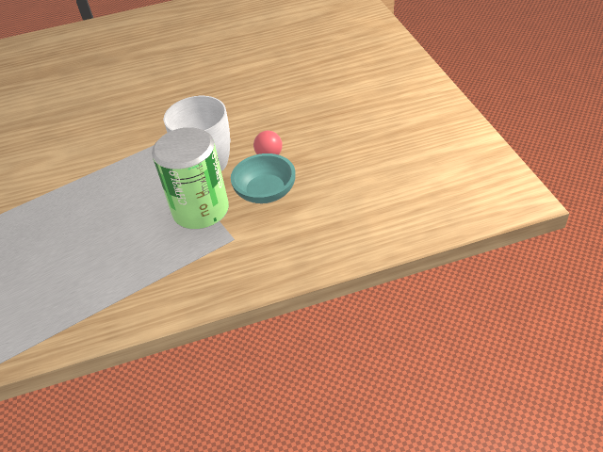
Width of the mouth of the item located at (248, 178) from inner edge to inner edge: 75 millimetres
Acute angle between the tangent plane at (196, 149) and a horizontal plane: 0°
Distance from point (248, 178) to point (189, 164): 139 millimetres
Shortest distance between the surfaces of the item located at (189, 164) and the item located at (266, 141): 76 millimetres
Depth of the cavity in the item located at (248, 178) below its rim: 23 millimetres
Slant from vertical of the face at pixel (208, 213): 0°
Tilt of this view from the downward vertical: 44°
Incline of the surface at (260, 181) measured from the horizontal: 1°
